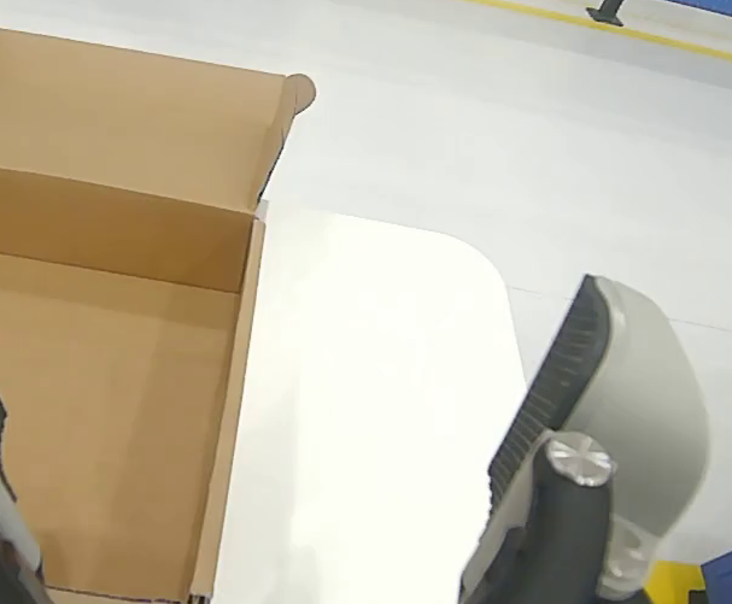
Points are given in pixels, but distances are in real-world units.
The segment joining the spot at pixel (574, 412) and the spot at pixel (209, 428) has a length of 26.1 centimeters.
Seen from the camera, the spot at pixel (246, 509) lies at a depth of 29.8 centimeters.
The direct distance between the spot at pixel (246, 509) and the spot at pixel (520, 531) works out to 25.1 centimeters.
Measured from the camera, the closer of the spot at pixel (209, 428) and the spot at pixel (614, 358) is the spot at pixel (614, 358).
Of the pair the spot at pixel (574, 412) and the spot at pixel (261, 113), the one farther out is the spot at pixel (261, 113).
